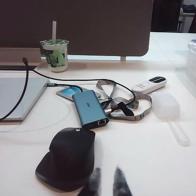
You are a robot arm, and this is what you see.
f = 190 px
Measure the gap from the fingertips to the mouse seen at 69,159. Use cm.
Around 17.9 cm

